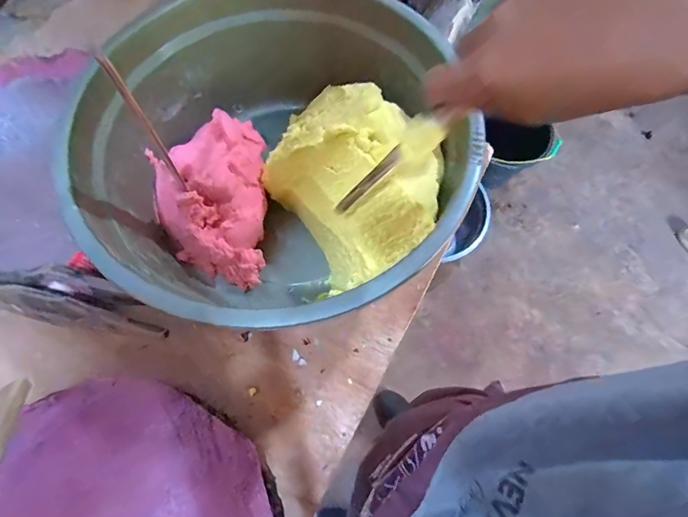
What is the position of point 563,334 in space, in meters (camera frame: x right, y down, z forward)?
(0.779, 0.270, 1.379)

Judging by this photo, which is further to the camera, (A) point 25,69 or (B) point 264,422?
(A) point 25,69

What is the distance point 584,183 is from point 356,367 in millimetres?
1423

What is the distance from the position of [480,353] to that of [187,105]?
116.4 cm

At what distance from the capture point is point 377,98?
42.2cm

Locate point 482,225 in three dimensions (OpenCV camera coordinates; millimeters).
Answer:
(468, -112, 1314)

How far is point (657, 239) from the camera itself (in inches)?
56.13

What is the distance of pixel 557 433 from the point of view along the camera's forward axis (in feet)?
0.753

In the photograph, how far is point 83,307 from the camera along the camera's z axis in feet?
1.337

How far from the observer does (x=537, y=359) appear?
1263mm

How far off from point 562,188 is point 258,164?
4.474 ft

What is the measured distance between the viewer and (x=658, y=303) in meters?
1.347

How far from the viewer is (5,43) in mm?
612

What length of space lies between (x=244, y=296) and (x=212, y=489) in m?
0.211

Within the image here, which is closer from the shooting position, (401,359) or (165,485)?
(165,485)

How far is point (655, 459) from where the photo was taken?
182 millimetres

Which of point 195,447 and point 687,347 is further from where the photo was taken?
point 687,347

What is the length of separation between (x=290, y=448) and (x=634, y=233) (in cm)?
153.3

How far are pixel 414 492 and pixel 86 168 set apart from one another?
16.23 inches

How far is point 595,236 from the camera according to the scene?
4.755ft

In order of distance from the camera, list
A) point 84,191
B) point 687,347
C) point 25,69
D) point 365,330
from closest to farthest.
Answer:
1. point 84,191
2. point 365,330
3. point 25,69
4. point 687,347

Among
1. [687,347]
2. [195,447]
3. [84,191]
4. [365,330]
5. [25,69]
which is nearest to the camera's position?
[84,191]

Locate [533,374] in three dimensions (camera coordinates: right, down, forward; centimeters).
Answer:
(61.1, 37.4, 125.4)
